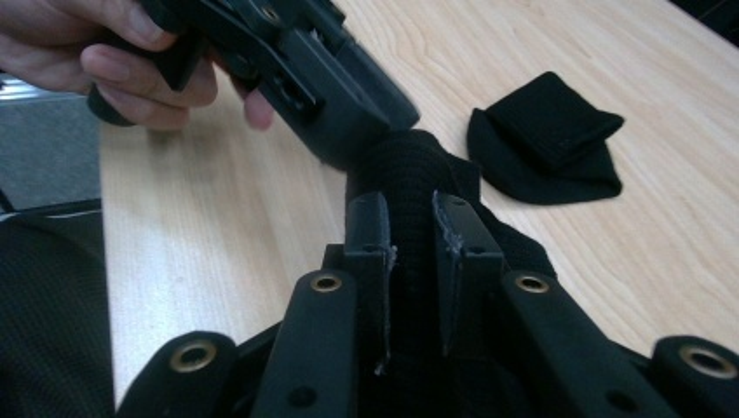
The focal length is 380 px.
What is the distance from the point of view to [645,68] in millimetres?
356

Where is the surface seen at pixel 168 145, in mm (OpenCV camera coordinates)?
(-119, -37, 224)

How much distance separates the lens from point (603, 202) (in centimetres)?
25.0

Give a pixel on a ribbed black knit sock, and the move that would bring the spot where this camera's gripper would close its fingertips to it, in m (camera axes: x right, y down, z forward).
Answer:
(408, 175), offset (0.003, -0.017, 0.000)

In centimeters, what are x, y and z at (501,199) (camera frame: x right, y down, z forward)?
(8.3, -0.6, 23.9)

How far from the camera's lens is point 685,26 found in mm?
420

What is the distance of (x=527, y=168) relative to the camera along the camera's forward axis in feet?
0.806

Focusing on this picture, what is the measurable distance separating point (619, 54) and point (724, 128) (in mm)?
109

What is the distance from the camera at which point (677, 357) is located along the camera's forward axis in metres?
0.057

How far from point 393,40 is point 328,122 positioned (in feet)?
0.779

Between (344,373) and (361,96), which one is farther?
(361,96)

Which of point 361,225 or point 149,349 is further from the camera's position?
point 149,349

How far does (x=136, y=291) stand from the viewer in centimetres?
17.4

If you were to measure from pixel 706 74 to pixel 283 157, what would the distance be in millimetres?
418

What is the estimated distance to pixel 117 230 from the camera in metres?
0.190

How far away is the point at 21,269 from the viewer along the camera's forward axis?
178 mm

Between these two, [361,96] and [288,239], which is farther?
[288,239]

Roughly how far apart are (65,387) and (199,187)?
0.107 metres
